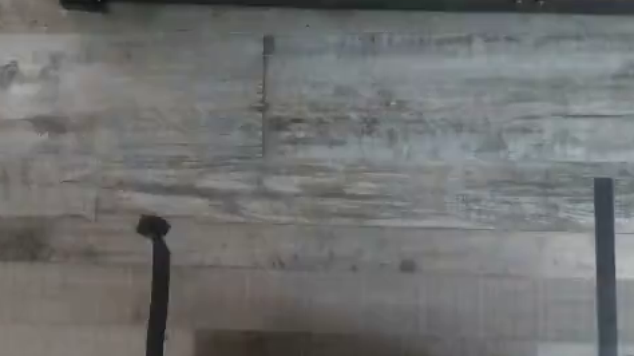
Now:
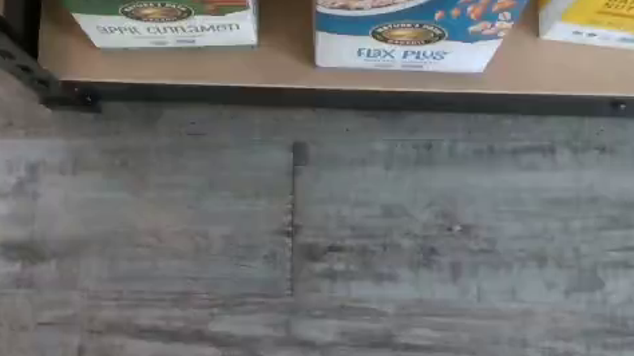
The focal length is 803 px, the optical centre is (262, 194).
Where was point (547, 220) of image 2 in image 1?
[464, 95]
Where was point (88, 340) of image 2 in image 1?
[103, 194]
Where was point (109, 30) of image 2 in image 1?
out of view
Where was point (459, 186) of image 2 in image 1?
[395, 70]
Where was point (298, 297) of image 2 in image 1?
[268, 159]
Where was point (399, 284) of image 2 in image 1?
[347, 147]
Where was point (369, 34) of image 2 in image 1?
out of view
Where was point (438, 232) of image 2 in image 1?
[378, 106]
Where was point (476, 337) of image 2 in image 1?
[406, 188]
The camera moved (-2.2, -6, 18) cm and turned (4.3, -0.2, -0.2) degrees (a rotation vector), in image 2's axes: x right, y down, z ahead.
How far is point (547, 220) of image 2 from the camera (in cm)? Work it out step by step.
In image 1: (464, 95)
Lens distortion: small
Corrected for the turn = (464, 95) rotated by (-4.3, 0.2, 0.2) degrees = (466, 156)
Shift in x = 466 - 547 = -81 px
Pixels from centre = 466 - 262 = 204 px
Depth = (focal length · move right - pixels from centre · move ahead) / shift = (803 · (-2.2) - 204 · 18) / (-81) = (-1766.6 - 3672) / (-81) = -5438.6 / (-81) = 67.1 cm
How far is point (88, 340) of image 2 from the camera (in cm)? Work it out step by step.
In image 1: (103, 194)
Lens distortion: small
Corrected for the turn = (103, 194) rotated by (-4.3, 0.2, 0.2) degrees = (105, 254)
Shift in y = 254 - 340 = -86 px
Pixels from centre = 254 - 194 = 60 px
Depth = (focal length · move down - pixels from centre · move ahead) / shift = (803 · (-6) - 60 · 18) / (-86) = (-4818 - 1080) / (-86) = -5898 / (-86) = 68.6 cm
